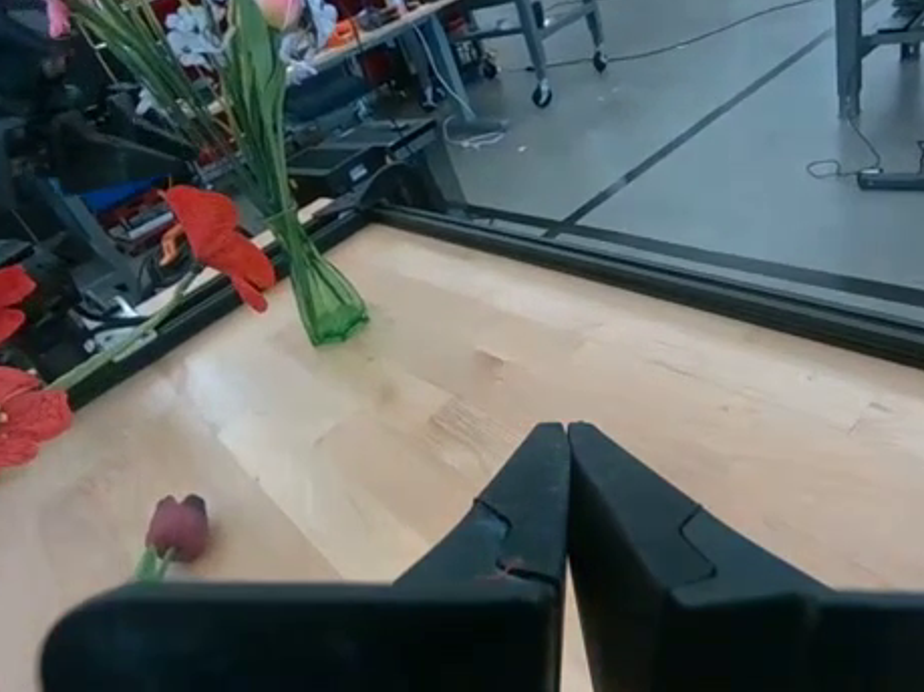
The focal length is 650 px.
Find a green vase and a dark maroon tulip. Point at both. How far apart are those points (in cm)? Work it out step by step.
Green vase: at (333, 308), depth ≈ 59.8 cm
Dark maroon tulip: at (180, 524), depth ≈ 42.4 cm
Gap in the image plane ≈ 15.8 cm
Depth gap = 59.8 - 42.4 = 17.4 cm
Total distance = √(gap in the image plane² + depth gap²) = √(15.8² + 17.4²) = 23.5 cm
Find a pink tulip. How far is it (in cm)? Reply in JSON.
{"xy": [278, 17], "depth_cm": 45.6}
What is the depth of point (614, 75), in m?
3.96
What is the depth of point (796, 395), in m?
0.38
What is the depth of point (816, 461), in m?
0.34
